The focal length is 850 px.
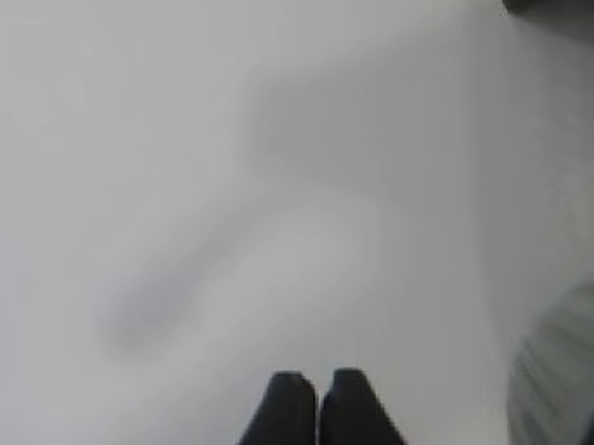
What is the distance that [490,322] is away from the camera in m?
0.220

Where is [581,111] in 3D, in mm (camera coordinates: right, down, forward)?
(73, -29, 218)

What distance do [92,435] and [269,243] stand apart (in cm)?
6.8

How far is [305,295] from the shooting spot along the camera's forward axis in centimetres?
22.1

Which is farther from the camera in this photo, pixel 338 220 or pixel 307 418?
pixel 338 220

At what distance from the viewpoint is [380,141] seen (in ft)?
0.719

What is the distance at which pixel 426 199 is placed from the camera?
8.63 inches

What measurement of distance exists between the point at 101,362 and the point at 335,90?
0.093 metres

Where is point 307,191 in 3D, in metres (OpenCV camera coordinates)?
(0.003, -0.008, 0.220)

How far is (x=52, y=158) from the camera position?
22.1cm

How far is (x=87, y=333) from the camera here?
22.2 centimetres

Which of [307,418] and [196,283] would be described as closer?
[307,418]

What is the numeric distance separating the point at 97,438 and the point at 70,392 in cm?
1.4

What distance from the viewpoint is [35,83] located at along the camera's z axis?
0.221m

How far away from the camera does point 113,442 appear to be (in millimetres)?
223

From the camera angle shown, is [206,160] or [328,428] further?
[206,160]

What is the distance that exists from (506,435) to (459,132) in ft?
0.262

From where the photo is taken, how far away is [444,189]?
21.9cm

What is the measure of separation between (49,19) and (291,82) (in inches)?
2.52

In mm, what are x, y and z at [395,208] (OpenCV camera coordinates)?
(26, -4, 220)
